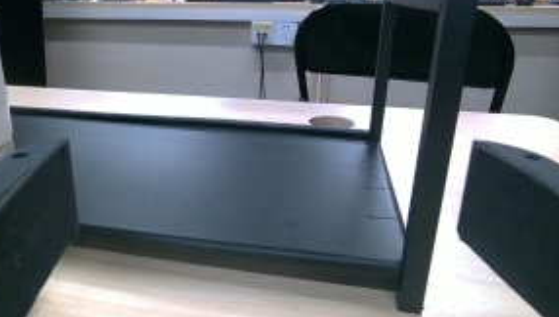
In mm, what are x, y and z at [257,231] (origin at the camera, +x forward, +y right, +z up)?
(218, -12, -37)

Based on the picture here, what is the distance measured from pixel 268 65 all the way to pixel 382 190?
141.5cm

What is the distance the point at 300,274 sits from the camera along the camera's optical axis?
20.9cm

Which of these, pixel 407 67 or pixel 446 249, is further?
pixel 407 67

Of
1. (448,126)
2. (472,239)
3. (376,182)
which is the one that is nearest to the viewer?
(472,239)

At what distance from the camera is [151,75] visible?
1.682m

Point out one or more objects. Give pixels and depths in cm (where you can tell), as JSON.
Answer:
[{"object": "black chair", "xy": [401, 49]}, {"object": "black two-tier rack", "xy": [225, 188], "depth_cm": 26.4}]

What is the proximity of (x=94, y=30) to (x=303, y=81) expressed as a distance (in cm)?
107.4

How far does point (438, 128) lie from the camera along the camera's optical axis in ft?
0.526

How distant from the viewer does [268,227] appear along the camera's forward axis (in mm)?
222

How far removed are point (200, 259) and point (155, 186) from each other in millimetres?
69

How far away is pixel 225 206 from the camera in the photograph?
0.242 metres

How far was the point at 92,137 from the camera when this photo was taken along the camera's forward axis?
0.346 metres

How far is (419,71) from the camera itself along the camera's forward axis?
0.963 metres

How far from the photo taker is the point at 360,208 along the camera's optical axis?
248mm

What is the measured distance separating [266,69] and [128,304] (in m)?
1.513

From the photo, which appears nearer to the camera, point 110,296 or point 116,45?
point 110,296

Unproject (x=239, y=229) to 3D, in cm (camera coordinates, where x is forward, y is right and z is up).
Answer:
(21.9, -2.1, -3.6)
